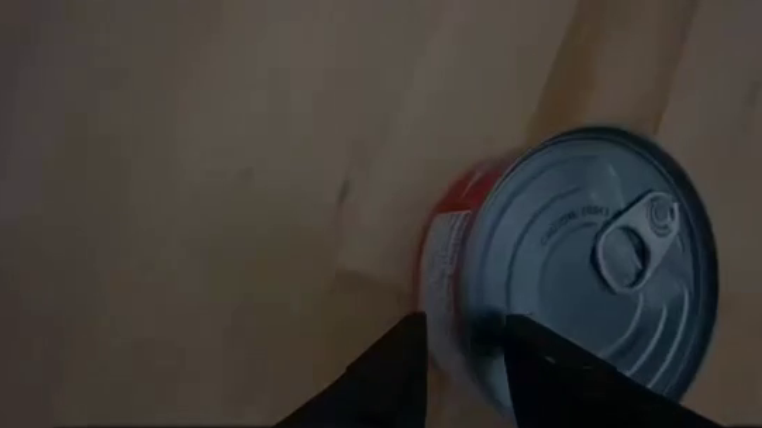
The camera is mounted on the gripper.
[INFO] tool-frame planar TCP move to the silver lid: right 3.2 cm, then up 1.5 cm
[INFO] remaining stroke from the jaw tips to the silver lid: 1.5 cm
